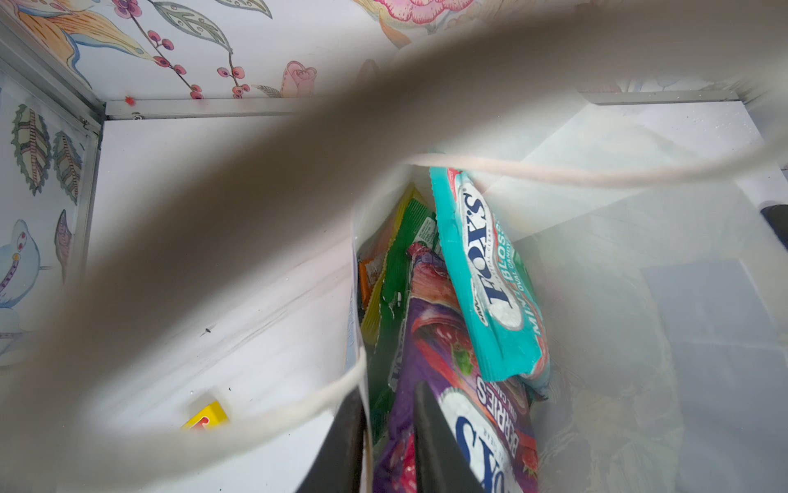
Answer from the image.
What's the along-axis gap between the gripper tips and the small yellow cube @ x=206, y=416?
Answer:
10.7 cm more.
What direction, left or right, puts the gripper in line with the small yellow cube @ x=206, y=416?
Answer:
Left for the small yellow cube @ x=206, y=416.
